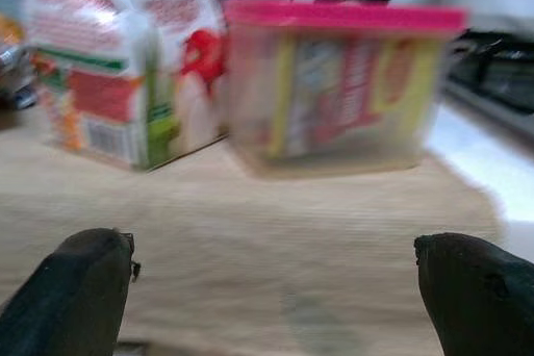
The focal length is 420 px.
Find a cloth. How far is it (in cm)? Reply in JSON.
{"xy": [290, 271], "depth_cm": 15.1}
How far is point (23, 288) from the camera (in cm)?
6.7
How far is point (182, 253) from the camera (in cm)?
15.1
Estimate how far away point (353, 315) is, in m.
0.157
